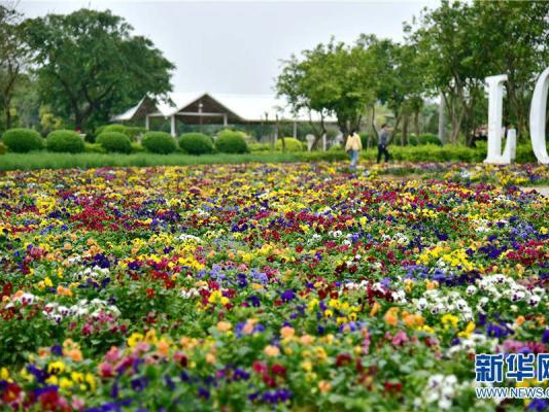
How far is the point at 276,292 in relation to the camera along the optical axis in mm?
4281

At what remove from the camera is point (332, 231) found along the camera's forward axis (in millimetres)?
6708

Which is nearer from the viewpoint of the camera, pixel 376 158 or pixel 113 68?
pixel 376 158

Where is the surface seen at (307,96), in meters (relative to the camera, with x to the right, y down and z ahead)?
(1.66, -5.52, 30.99)

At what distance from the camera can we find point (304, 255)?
552cm

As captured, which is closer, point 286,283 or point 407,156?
point 286,283

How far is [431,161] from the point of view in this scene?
2233 centimetres

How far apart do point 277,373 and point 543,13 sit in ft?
77.3

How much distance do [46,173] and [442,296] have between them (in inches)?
530

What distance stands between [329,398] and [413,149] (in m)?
22.1

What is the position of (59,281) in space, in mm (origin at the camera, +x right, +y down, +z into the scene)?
(-1644, 578, 4706)

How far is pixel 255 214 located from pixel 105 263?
342 centimetres

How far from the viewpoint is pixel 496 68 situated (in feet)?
81.2

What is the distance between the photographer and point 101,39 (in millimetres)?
41147

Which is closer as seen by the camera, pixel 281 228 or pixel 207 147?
pixel 281 228

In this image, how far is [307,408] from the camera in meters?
2.85

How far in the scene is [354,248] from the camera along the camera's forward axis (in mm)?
5801

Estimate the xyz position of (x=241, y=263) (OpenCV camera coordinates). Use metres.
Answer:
(-0.29, 0.50, 5.42)

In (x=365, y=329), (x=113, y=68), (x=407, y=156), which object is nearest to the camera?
(x=365, y=329)

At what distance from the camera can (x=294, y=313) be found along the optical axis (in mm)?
3596

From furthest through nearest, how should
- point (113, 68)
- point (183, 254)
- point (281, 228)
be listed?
point (113, 68) → point (281, 228) → point (183, 254)

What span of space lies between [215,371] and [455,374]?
120cm

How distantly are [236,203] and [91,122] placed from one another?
39758mm
